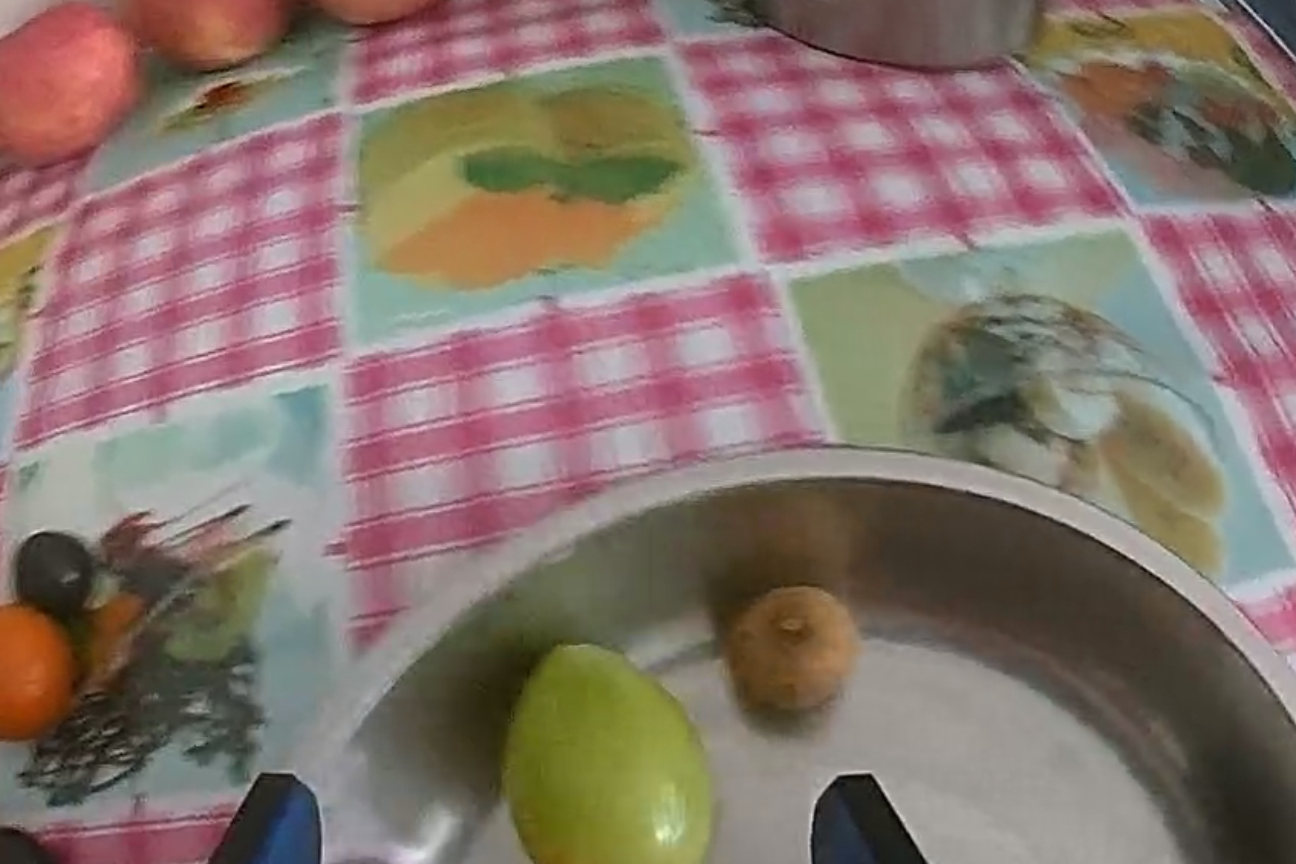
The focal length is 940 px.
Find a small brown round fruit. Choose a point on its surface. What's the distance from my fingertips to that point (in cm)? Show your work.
Where the fingertips would meet: pixel (567, 809), depth ≈ 12.9 cm
Small brown round fruit: pixel (796, 643), depth ≈ 18.3 cm
Ahead = object depth - fingertip depth = 18.3 - 12.9 = 5.4 cm
Right of the fingertips ≈ 4.6 cm
Down from the fingertips ≈ -1.8 cm
Distance = √(ahead² + right² + down²) = √(5.4² + 4.6² + (-1.8)²) = 7.3 cm
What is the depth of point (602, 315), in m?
0.255
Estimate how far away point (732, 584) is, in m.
0.199
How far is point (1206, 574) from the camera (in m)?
0.192
